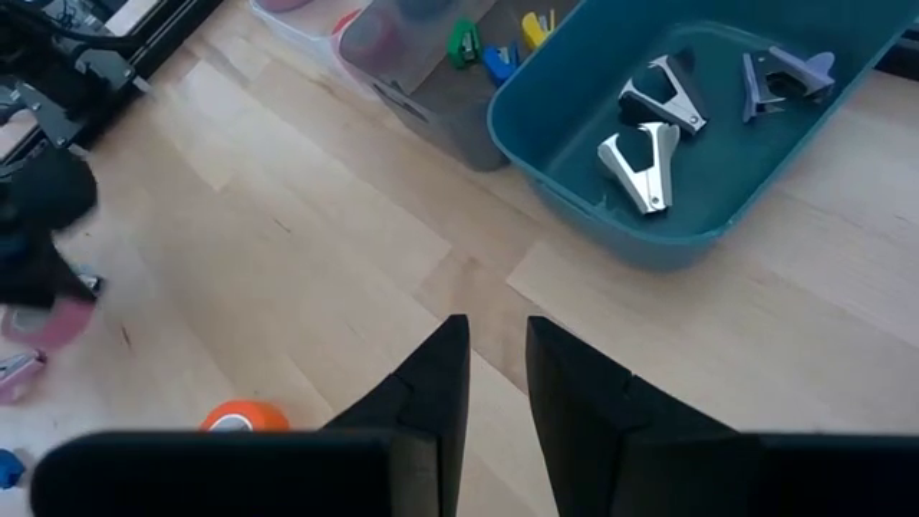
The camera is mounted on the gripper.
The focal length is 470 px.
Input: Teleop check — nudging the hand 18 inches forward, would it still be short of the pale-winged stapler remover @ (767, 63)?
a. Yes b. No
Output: b
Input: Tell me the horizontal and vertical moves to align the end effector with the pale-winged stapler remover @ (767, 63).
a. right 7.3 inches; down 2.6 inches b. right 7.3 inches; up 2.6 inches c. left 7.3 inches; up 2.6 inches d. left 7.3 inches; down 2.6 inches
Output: b
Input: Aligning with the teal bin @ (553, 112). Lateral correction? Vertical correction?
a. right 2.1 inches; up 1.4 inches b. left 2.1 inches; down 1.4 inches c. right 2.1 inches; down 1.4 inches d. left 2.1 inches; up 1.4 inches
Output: a
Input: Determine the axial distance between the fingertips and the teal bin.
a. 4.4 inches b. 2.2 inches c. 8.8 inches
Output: c
